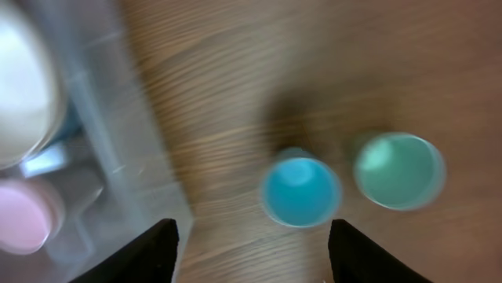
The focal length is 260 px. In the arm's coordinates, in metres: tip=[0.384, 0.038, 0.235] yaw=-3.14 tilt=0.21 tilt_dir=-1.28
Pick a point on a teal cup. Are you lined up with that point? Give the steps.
Teal cup: pixel (400, 170)
Where the gripper would land: (261, 126)
Error right in the picture ≈ 0.162 m
Error up in the picture ≈ -0.043 m
Picture right, in the arm's axes = (cos(yaw), sin(yaw)) = (cos(-3.14), sin(-3.14)) = (-1.000, -0.002)
Picture up, in the arm's axes = (-sin(yaw), cos(yaw)) = (0.002, -1.000)
Move = error right · picture right + error up · picture up = 0.162 · (-1.000, -0.002) + (-0.043) · (0.002, -1.000) = (-0.162, 0.043) m
Target = tip + move = (0.384, 0.038) + (-0.162, 0.043) = (0.222, 0.081) m
Distance to move = √((-0.162)² + 0.043²) = 0.168 m
Lined up (within 0.02 m)? 0.168 ≥ 0.02, so no
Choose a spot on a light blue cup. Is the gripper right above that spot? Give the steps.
Light blue cup: pixel (300, 184)
Where the gripper would land: (261, 126)
Error right in the picture ≈ 0.053 m
Error up in the picture ≈ -0.074 m
Picture right, in the arm's axes = (cos(yaw), sin(yaw)) = (cos(-3.14), sin(-3.14)) = (-1.000, -0.002)
Picture up, in the arm's axes = (-sin(yaw), cos(yaw)) = (0.002, -1.000)
Move = error right · picture right + error up · picture up = 0.053 · (-1.000, -0.002) + (-0.074) · (0.002, -1.000) = (-0.053, 0.074) m
Target = tip + move = (0.384, 0.038) + (-0.053, 0.074) = (0.331, 0.112) m
Distance to move = √((-0.053)² + 0.074²) = 0.091 m
Lined up (within 0.02 m)? 0.091 ≥ 0.02, so no
